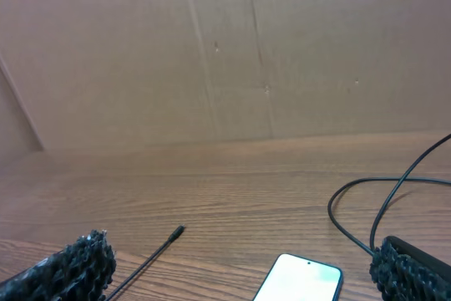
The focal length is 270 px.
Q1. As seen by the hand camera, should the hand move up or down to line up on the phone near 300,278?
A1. down

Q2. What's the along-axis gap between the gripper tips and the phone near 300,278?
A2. 12.9 centimetres

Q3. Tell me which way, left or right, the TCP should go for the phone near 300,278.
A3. right

